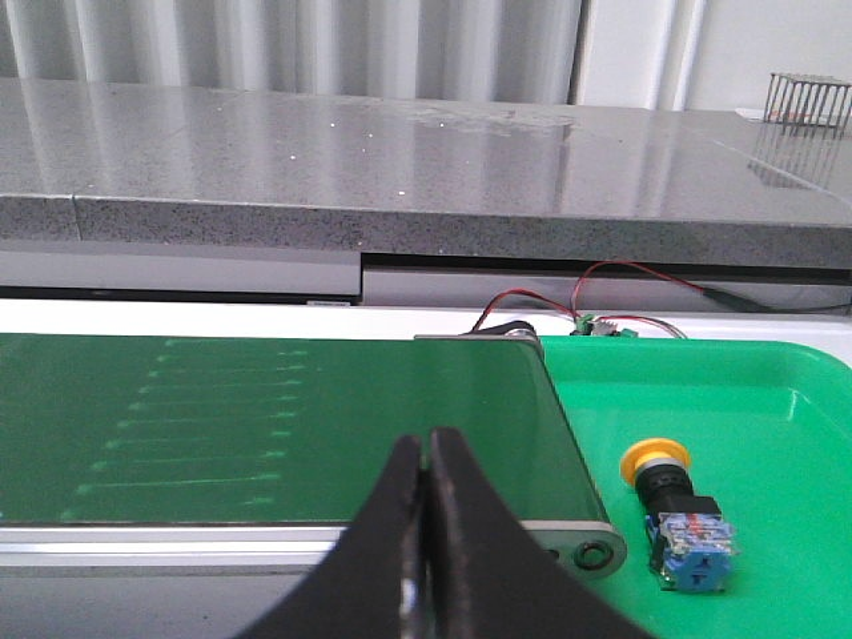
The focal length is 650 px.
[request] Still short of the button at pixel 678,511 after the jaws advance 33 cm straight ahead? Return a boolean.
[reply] False
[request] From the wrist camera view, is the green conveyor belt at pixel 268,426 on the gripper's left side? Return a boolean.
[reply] True
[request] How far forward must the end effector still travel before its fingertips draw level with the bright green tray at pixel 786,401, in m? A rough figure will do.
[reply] 0.32 m ahead.
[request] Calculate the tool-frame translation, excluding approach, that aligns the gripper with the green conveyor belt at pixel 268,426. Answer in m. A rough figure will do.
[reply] You'd move 0.08 m to the left and 0.10 m down.
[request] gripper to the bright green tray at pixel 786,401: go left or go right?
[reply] Confirmed: right.
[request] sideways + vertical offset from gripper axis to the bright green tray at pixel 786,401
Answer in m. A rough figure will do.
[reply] The sideways and vertical offset from the gripper's axis to the bright green tray at pixel 786,401 is 0.25 m to the right and 0.16 m down.
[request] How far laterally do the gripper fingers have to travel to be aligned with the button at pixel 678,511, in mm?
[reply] I'd say 123 mm to the right.
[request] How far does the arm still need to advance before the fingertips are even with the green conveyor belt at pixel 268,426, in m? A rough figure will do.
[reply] It's 0.18 m.
